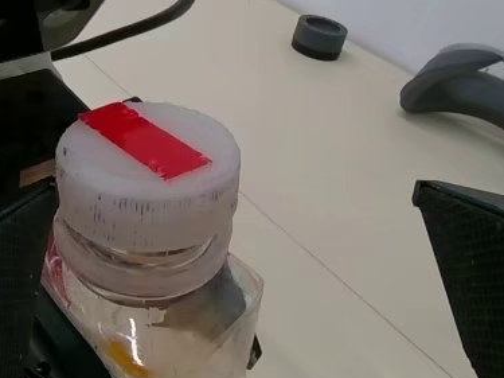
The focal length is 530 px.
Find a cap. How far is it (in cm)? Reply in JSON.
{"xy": [127, 203], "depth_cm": 10.1}
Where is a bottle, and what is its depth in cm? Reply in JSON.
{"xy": [141, 269], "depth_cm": 11.0}
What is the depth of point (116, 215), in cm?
10.2
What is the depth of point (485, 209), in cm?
8.1
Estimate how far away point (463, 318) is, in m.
0.086
